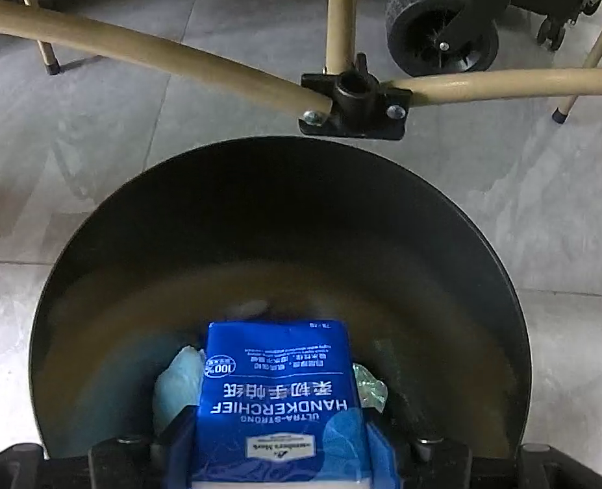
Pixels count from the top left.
Which one is less deep in the scene, the spot at pixel 254,483 or the spot at pixel 40,66?

The spot at pixel 254,483.

In this photo, does the spot at pixel 175,198 lie less than 40 cm from the point the shot was taken from?

Yes.

is the spot at pixel 271,435 nearer to camera compared to the spot at pixel 355,126

Yes.

Quick one: depth of the spot at pixel 556,172?

64.5 cm.

the spot at pixel 483,41 further than 31 cm from cam

Yes.

Distance, the spot at pixel 271,435 to the spot at pixel 254,483?

1.6 cm.

